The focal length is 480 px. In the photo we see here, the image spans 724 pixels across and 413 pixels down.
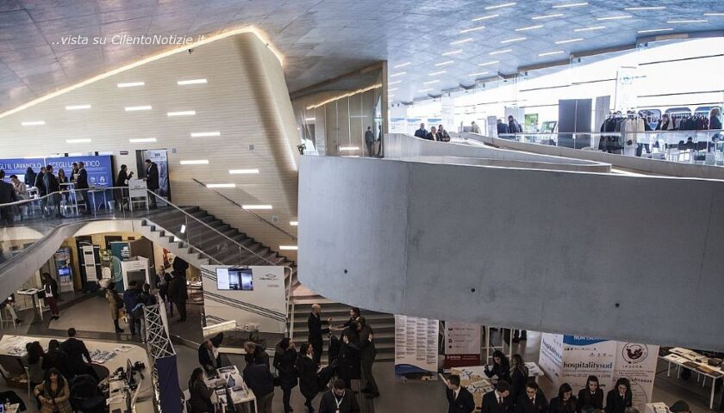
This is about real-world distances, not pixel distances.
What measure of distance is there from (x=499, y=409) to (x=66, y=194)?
41.8 ft

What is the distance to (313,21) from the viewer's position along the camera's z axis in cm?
1418

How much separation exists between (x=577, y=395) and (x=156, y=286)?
13472mm

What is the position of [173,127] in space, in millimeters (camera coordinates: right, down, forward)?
(-6652, -2786, 17094)

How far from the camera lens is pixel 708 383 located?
1048 centimetres

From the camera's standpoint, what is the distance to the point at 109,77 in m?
16.8

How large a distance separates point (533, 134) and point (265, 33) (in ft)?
33.6

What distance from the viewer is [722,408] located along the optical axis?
9.35 m

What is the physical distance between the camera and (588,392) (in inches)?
340

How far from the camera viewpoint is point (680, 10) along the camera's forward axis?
15281 millimetres

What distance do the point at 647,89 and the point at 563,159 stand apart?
54.3 ft

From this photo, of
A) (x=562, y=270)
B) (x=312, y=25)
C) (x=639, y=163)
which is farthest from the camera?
(x=312, y=25)

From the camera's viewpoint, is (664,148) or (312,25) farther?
(312,25)

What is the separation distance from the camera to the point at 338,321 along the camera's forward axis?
549 inches

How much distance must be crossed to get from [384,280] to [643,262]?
9.02 ft

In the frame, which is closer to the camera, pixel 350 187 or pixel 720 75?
pixel 350 187

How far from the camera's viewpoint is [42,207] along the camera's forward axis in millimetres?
11781

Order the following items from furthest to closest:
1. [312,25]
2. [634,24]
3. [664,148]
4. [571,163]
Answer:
1. [634,24]
2. [312,25]
3. [664,148]
4. [571,163]

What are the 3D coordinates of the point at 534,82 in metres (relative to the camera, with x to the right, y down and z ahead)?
(10.24, -7.38, 28.69)

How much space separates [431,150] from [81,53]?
943 cm

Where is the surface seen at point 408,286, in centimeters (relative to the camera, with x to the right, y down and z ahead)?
(55, 93, 564)

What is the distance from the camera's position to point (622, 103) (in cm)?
2180

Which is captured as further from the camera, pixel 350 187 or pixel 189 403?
pixel 189 403
